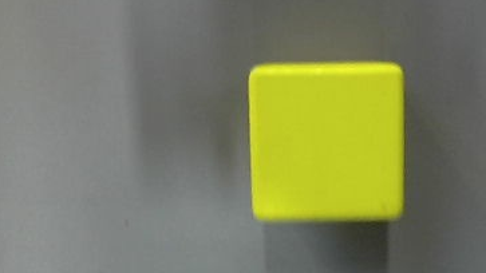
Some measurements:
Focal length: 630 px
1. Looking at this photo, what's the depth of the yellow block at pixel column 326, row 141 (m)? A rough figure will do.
0.20 metres
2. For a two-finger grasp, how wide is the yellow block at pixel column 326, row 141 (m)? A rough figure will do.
0.05 metres
